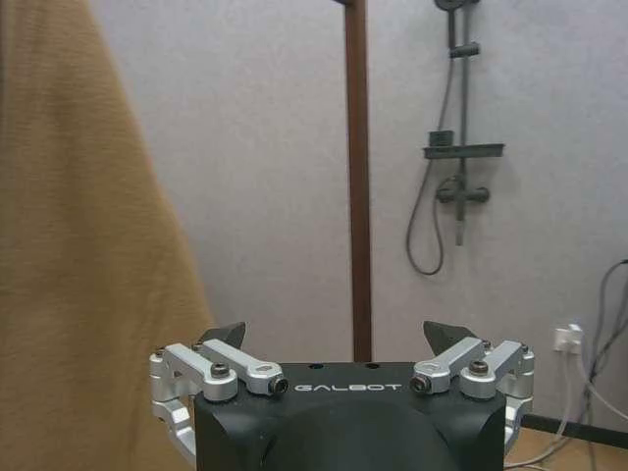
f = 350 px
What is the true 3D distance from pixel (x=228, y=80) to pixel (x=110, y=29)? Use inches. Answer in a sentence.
The distance from pixel (x=228, y=80) to pixel (x=110, y=29) is 29.9in.
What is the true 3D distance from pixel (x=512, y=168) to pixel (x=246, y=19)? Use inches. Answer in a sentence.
The distance from pixel (x=512, y=168) to pixel (x=246, y=19) is 48.7in.
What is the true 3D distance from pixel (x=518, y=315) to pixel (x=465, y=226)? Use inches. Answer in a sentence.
The distance from pixel (x=518, y=315) to pixel (x=465, y=226) is 14.8in.
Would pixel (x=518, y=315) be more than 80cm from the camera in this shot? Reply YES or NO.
YES
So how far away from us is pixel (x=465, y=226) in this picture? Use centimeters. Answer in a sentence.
Looking through the camera, pixel (x=465, y=226) is about 127.4cm away.
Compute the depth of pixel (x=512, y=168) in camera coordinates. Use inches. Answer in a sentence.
Along the camera's viewing axis, pixel (x=512, y=168) is 47.0in out.
